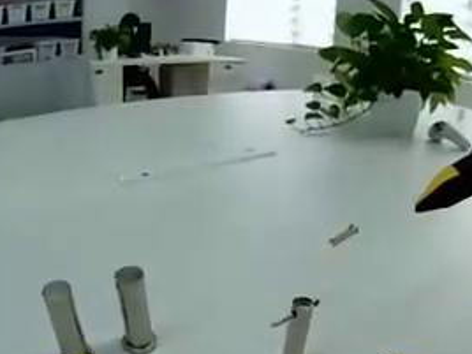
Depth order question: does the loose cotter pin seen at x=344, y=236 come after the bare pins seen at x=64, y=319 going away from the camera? yes
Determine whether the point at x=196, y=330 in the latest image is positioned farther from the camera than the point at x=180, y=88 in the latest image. no
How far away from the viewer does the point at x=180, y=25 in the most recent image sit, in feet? 16.8
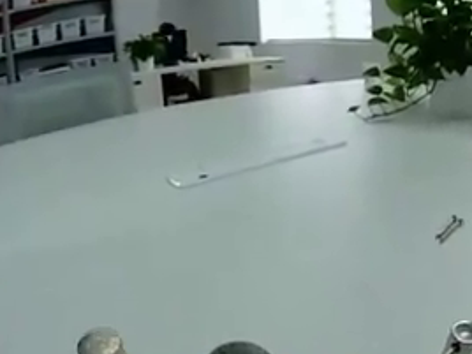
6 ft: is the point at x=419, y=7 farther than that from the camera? no
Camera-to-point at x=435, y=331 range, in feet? 0.7
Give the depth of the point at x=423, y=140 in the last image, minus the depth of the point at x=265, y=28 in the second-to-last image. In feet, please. -10.5
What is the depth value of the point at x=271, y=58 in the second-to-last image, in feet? 12.1
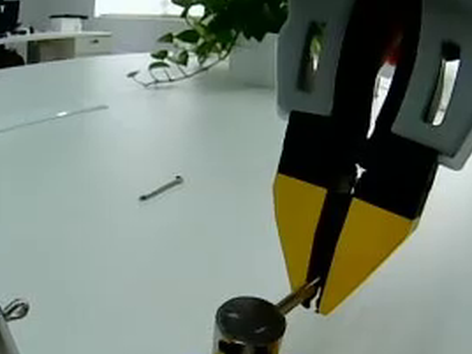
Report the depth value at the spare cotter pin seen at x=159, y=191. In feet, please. 1.0
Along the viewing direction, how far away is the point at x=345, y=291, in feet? 0.4
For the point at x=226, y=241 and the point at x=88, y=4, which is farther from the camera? point at x=88, y=4
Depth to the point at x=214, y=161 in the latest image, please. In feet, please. 1.2
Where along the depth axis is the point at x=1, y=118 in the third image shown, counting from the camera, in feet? 1.5
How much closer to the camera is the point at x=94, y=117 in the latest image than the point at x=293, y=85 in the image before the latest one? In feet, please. 11.2
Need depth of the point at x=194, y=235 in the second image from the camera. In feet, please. 1.1
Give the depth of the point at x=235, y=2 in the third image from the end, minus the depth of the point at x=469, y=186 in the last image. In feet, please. 12.1
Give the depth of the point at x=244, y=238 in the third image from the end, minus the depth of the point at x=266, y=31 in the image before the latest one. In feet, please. -12.5
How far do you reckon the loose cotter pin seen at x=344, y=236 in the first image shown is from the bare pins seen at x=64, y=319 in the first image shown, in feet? 1.0
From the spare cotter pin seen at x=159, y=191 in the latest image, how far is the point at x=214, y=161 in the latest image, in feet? 0.3
